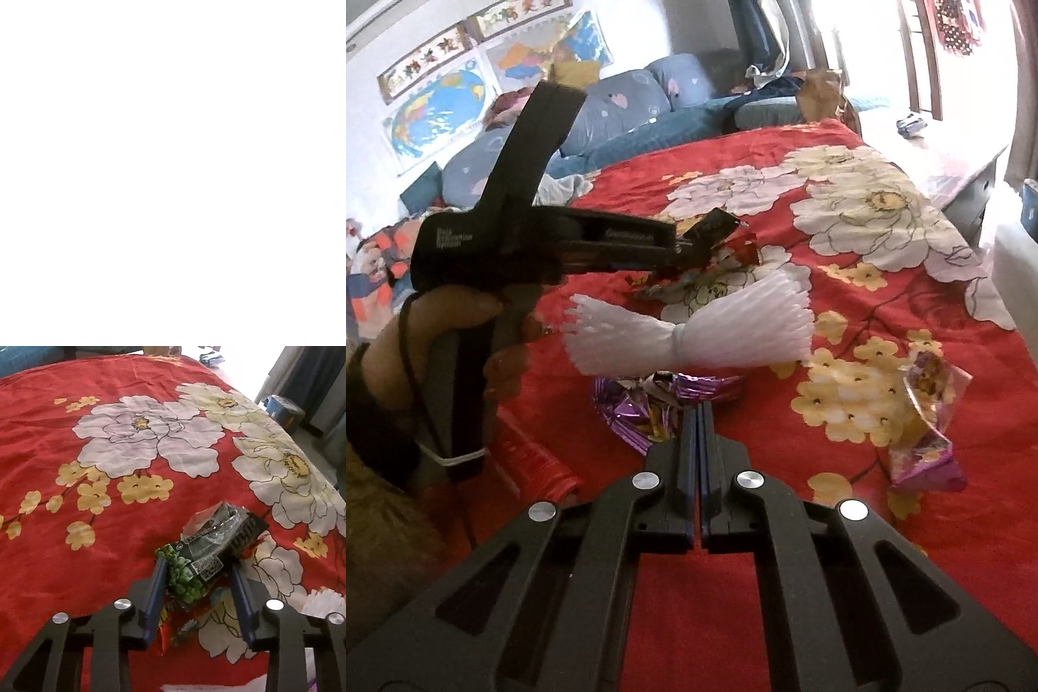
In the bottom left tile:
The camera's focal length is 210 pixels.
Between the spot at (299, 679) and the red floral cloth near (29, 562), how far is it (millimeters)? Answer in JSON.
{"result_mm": 155}
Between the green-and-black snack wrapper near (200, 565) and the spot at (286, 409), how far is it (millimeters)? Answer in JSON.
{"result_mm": 1738}
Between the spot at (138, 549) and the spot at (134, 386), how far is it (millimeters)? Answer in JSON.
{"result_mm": 261}
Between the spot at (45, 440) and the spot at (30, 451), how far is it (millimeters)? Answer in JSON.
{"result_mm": 20}
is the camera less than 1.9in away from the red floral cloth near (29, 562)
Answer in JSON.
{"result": false}
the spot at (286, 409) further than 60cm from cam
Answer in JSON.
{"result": true}
